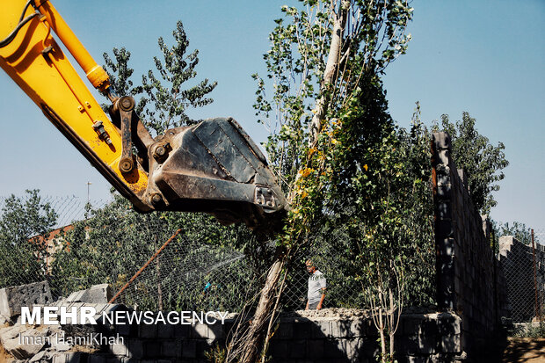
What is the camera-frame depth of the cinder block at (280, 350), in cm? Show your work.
Opposite edges: (280, 340), (280, 362)
True size parallel to the image plane: about 25.0 cm
Size in pixels = 362 - 340 = 22 px
Focal length: about 600 px
Depth = focal length * true size / size in pixels = 600 * 25.0 / 22 = 681.8 cm
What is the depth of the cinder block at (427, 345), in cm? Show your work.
Opposite edges: (418, 344), (437, 344)
True size parallel to the image plane: about 21.3 cm
Size in pixels = 437 - 418 = 19 px
Depth = focal length * true size / size in pixels = 600 * 21.3 / 19 = 672.6 cm
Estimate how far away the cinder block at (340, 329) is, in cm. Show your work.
Opposite edges: (331, 331), (351, 331)
True size parallel to the image plane: about 21.9 cm
Size in pixels = 351 - 331 = 20 px
Depth = focal length * true size / size in pixels = 600 * 21.9 / 20 = 657.0 cm
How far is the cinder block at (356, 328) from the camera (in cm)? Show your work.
Opposite edges: (356, 319), (356, 337)
True size parallel to the image plane: about 20.5 cm
Size in pixels = 337 - 319 = 18 px
Depth = focal length * true size / size in pixels = 600 * 20.5 / 18 = 683.3 cm
